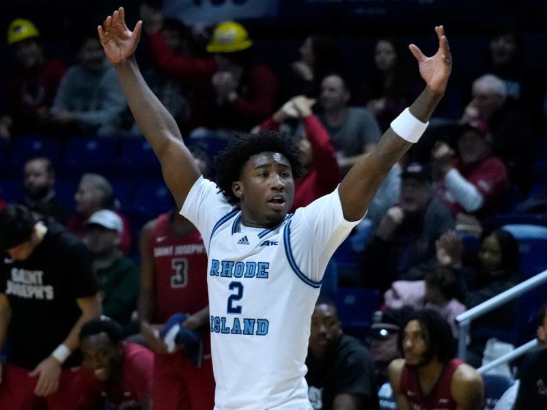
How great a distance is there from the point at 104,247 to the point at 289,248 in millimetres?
8624

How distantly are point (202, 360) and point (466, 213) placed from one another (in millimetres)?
4448

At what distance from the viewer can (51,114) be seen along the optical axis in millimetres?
21456

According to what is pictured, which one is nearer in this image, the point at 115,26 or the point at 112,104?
the point at 115,26

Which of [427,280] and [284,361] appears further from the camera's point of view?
[427,280]

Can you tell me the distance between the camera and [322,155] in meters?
13.9

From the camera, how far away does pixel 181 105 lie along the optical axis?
20846mm

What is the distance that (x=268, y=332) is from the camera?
26.1 ft

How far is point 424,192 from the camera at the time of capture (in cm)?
1594

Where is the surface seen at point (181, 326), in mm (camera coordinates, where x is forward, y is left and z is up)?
(12163, 455, -605)

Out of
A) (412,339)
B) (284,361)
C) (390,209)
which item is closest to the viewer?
(284,361)

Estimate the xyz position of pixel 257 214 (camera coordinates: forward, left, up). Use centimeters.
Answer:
(827, 6, -3)

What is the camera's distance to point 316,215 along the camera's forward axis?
26.4 ft

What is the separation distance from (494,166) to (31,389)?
13.9 ft

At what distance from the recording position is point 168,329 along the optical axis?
1217cm

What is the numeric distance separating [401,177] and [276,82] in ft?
12.6

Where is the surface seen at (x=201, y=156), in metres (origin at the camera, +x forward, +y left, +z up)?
(12.51, 0.37, 0.25)

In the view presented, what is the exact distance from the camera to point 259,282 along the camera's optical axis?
26.4 feet

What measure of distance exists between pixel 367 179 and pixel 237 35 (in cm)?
1219

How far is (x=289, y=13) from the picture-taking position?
21.4 m

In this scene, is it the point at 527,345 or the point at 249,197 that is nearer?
the point at 249,197

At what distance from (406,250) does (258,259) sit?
7905 millimetres

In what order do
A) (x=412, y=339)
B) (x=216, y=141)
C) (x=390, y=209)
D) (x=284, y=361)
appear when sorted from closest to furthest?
(x=284, y=361) < (x=412, y=339) < (x=390, y=209) < (x=216, y=141)
